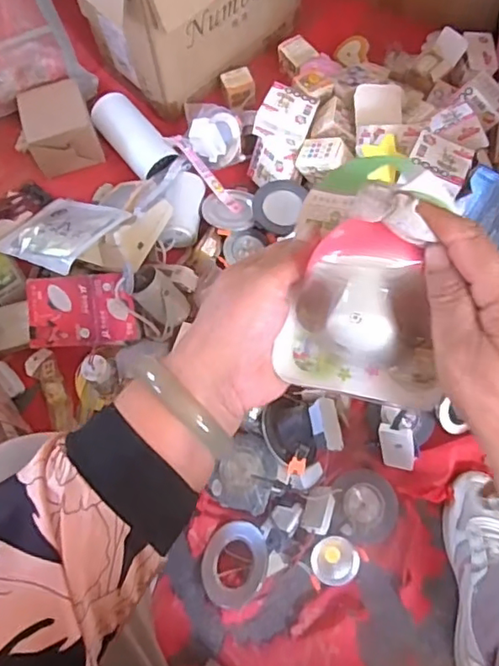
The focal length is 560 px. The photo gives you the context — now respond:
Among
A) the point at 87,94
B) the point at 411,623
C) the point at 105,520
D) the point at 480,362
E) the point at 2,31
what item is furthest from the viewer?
the point at 87,94

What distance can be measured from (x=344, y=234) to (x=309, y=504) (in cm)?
56.0

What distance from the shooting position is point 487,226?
2.458 feet

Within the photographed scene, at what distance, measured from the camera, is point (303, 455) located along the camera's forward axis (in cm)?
75.9

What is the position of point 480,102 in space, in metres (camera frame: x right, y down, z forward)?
(0.360, -0.359, 0.841)

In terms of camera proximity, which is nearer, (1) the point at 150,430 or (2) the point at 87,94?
(1) the point at 150,430

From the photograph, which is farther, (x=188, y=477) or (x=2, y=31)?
(x=2, y=31)

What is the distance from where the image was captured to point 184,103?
97.9 cm

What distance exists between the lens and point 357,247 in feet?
0.97

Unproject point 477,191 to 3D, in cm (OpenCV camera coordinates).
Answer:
(31.8, -19.7, 76.6)

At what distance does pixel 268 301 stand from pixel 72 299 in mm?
570

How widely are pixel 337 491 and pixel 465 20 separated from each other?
0.85 meters

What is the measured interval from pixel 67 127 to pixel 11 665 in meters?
0.84

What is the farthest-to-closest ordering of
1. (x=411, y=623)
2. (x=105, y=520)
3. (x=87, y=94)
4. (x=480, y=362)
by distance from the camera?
(x=87, y=94), (x=411, y=623), (x=105, y=520), (x=480, y=362)

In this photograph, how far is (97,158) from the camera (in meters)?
0.98

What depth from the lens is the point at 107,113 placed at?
948 mm

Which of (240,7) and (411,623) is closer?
(411,623)

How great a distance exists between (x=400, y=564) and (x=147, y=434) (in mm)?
579

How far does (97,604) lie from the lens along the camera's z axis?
0.29 metres

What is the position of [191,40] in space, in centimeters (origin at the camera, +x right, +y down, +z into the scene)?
(-9.5, -47.7, 87.5)

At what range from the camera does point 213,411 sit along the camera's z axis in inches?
12.46

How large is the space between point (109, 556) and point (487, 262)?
0.757 feet

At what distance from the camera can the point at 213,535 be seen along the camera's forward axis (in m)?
0.79
